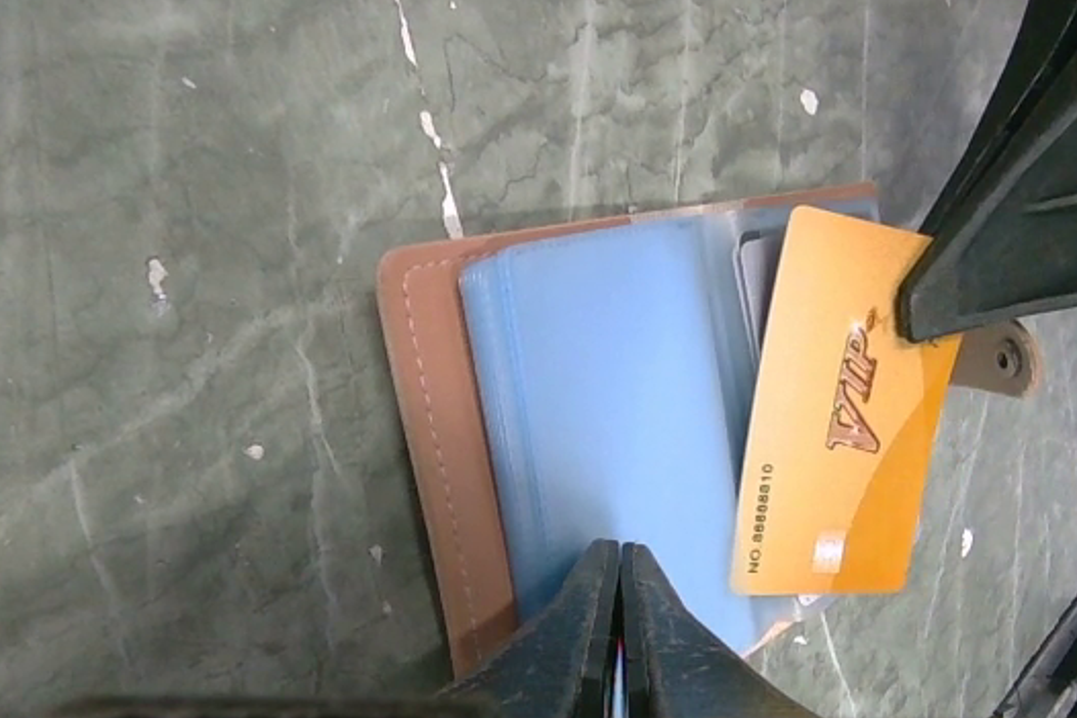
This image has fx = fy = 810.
Along its longest axis, the orange VIP card measures 85 millimeters.
